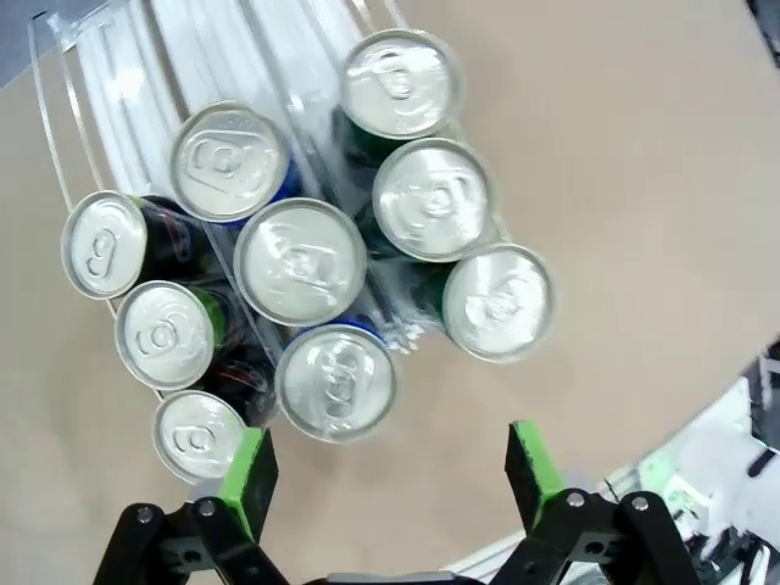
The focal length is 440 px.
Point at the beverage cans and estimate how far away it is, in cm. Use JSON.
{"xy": [306, 261], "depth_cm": 17.3}
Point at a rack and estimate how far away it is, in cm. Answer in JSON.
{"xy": [92, 73], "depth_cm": 26.9}
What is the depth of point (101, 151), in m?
0.281
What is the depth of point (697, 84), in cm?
33.4
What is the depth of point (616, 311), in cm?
34.5
